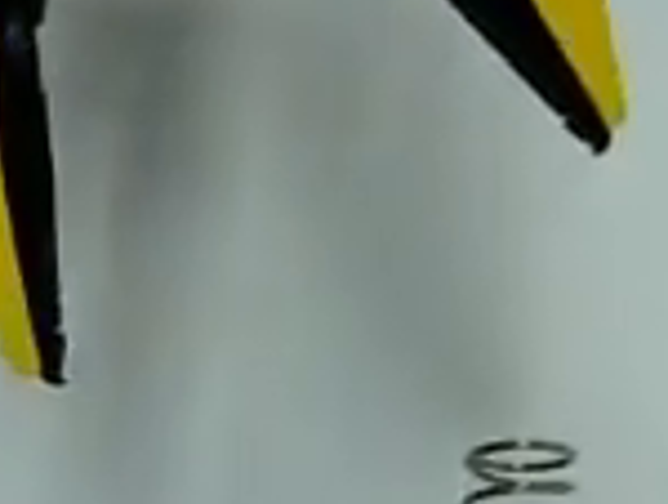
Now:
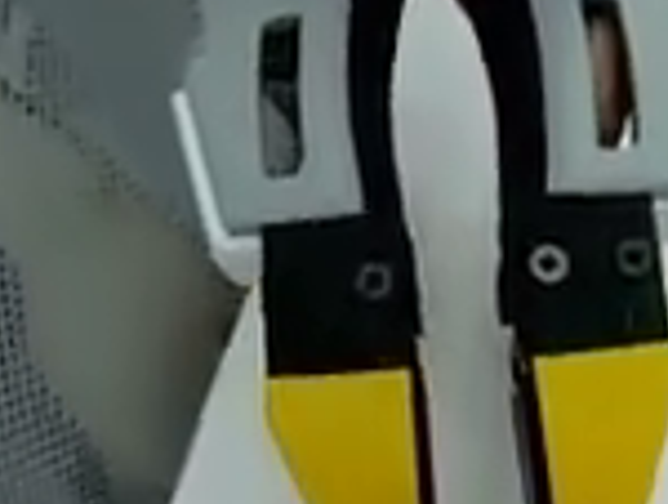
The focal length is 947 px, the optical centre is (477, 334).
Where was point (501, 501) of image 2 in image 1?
[289, 298]
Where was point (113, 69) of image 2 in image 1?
out of view
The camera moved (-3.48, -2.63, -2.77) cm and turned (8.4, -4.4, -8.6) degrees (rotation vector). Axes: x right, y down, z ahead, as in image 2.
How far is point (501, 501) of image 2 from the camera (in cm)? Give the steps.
Match in image 1: (289, 298)
Lens distortion: small
Without the rotation = (289, 298) rotated by (-8.4, 4.4, 8.6) degrees = (360, 414)
Parallax in x = 360 - 501 = -141 px
Pixels from centre = 360 - 477 = -117 px
Depth = (focal length * move right - pixels from centre * move ahead) / parallax = (947 * (-3.48) - (-117) * (-2.77)) / (-141) = (-3295.56 - 324.09) / (-141) = -3619.65 / (-141) = 25.7 cm
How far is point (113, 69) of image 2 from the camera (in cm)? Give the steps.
Match in image 1: out of view, so can't triangulate
Depth ≈ 25.9 cm
